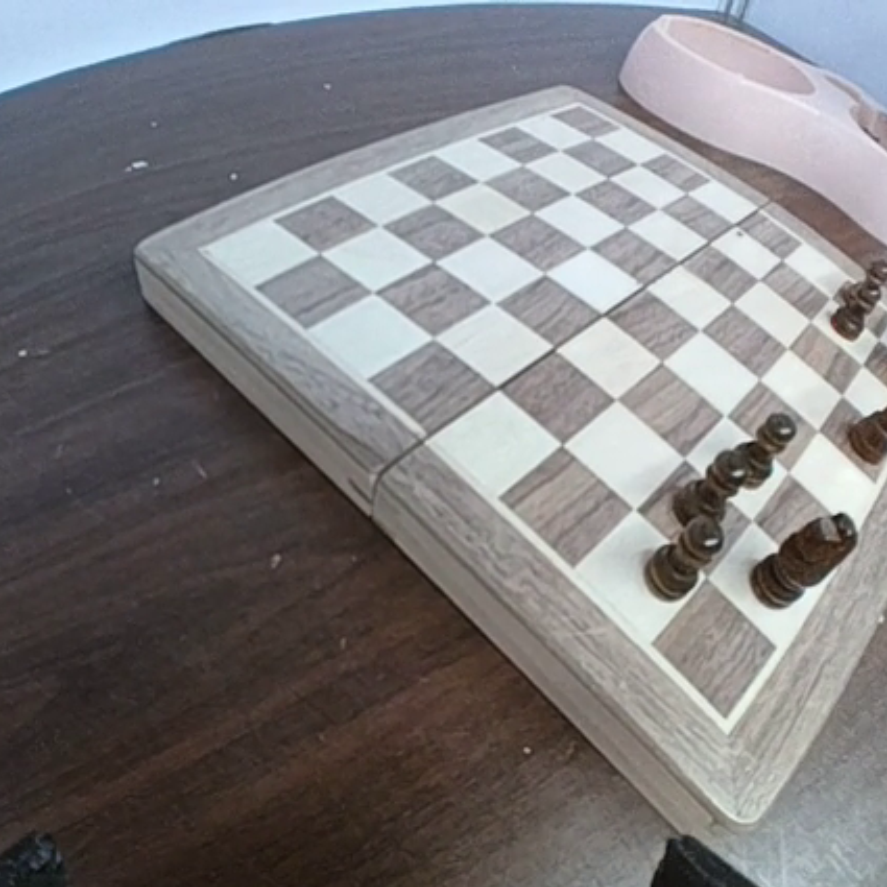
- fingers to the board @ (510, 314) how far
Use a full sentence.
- The distance from the fingertips to the board @ (510, 314) is 20.0 centimeters.
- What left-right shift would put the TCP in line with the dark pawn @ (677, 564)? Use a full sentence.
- The lateral move that lines the hand up with the dark pawn @ (677, 564) is 8.6 centimeters to the right.
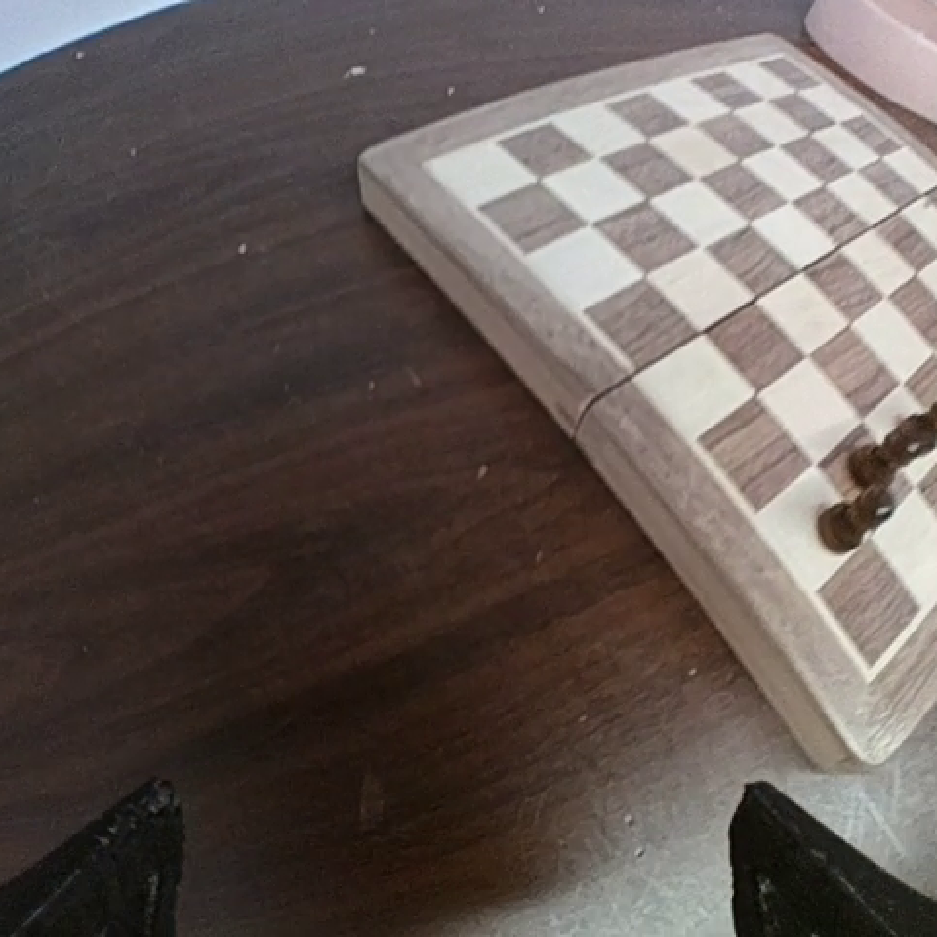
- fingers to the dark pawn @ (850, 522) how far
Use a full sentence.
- The distance from the fingertips to the dark pawn @ (850, 522) is 14.5 centimeters.
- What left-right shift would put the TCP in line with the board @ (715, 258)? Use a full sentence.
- The lateral move that lines the hand up with the board @ (715, 258) is 9.5 centimeters to the right.
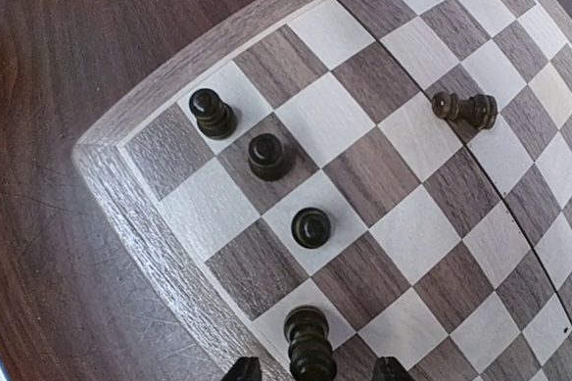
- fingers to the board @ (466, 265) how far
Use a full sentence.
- The distance from the fingertips to the board @ (466, 265) is 8.1 centimeters.
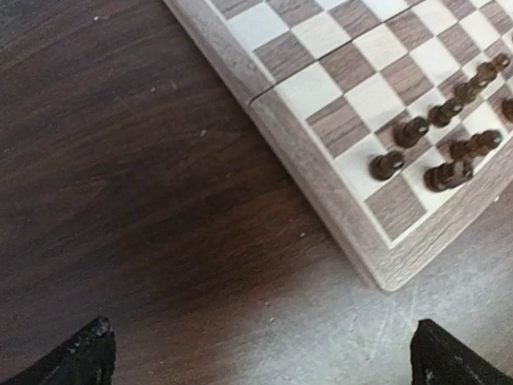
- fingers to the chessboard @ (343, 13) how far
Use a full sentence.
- The distance from the fingertips to the chessboard @ (343, 13) is 21.5 centimeters.
